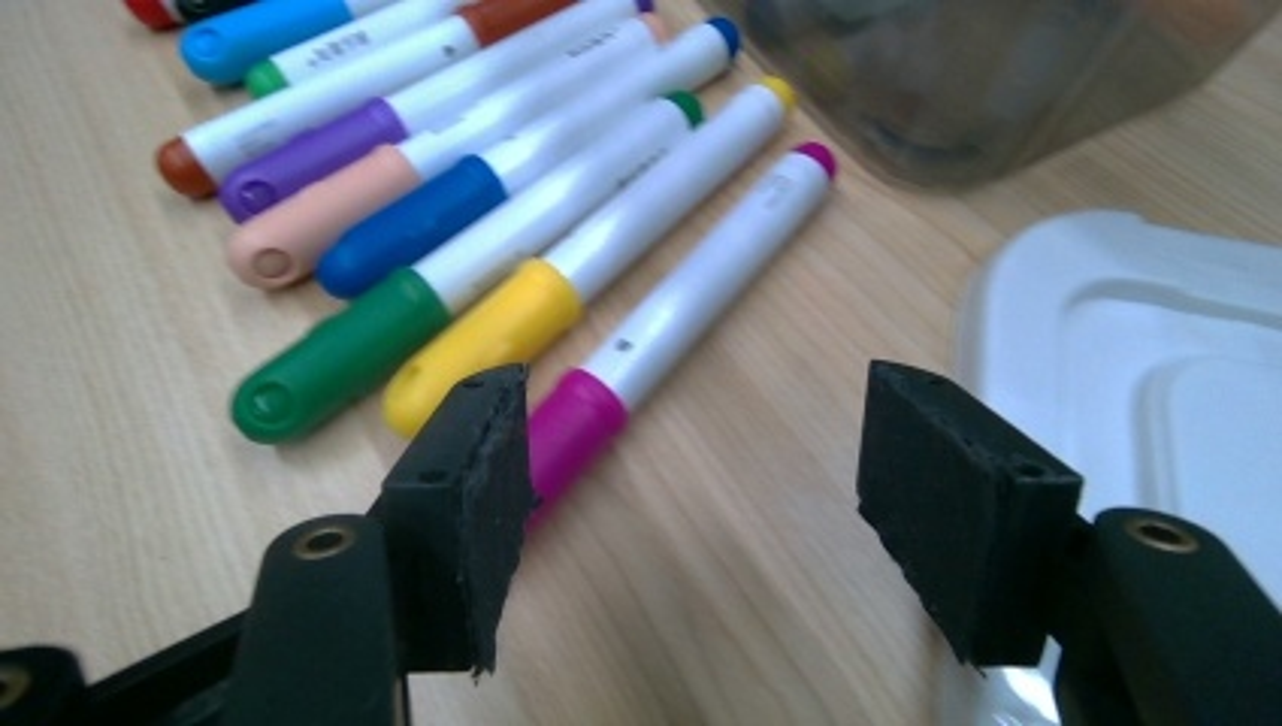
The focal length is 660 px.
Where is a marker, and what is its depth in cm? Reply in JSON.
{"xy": [509, 325], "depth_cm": 13.9}
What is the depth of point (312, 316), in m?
0.16
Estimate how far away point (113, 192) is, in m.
0.17
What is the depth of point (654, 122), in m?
0.17
